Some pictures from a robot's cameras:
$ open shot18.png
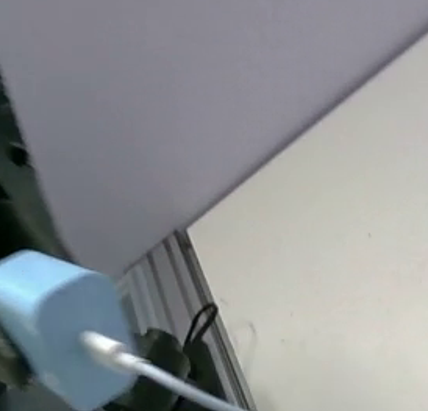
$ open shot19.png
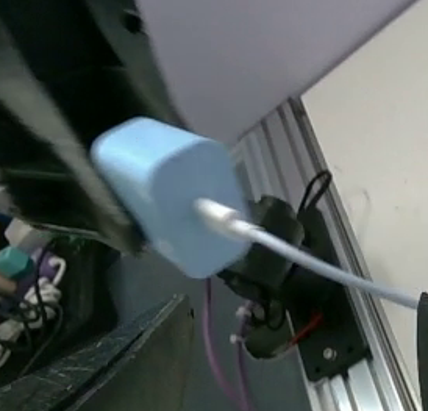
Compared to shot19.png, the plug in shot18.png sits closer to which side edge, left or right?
left
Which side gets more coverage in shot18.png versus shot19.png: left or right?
right
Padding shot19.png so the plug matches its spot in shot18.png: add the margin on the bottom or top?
top
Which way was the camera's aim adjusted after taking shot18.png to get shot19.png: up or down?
down
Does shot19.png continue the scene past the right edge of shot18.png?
no
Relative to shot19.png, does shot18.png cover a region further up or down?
up
